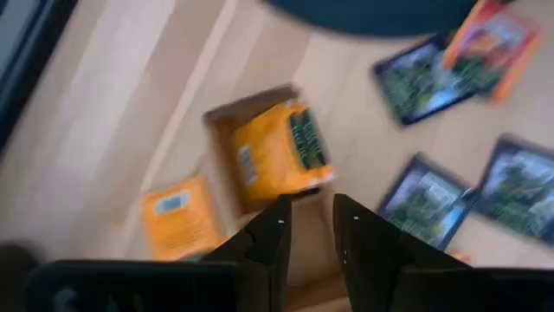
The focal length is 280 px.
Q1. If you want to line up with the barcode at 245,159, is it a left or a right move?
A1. Left

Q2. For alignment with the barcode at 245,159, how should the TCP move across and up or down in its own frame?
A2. 3.9 centimeters left, then 2.4 centimeters down

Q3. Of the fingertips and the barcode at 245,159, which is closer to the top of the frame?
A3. The barcode at 245,159

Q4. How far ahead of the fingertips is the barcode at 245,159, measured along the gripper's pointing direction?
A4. 12.3 centimeters

